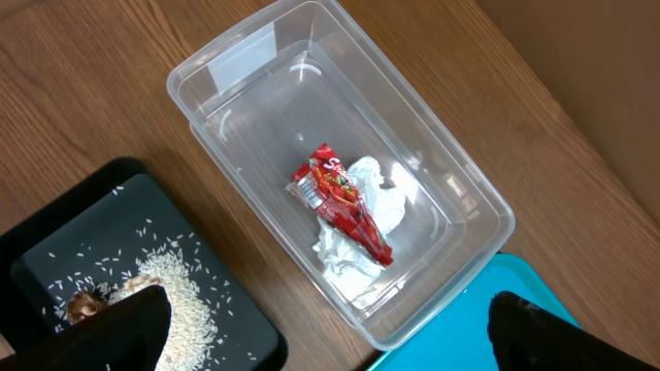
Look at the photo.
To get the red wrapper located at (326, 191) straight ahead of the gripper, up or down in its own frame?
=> down
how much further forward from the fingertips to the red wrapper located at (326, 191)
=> 0.229 m
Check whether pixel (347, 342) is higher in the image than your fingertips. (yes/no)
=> no
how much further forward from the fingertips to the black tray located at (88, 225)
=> 0.231 m
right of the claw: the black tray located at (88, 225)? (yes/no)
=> no
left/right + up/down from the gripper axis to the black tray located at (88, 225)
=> left 0.263 m, then down 0.122 m
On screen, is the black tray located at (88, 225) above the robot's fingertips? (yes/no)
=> yes
